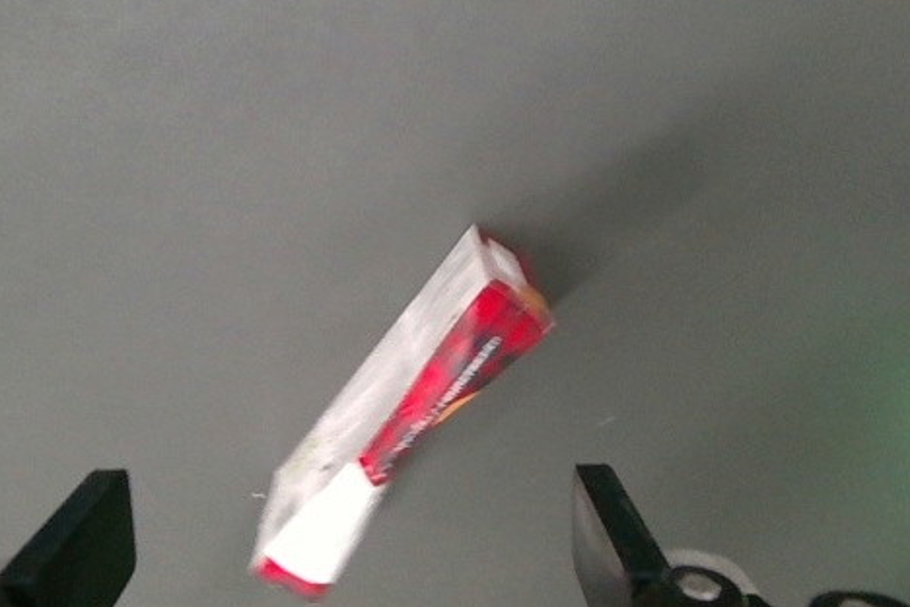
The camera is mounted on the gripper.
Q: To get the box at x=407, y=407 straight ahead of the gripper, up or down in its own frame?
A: down
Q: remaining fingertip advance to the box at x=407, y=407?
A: about 20.1 cm
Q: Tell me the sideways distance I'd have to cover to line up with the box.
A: right: 1.6 cm
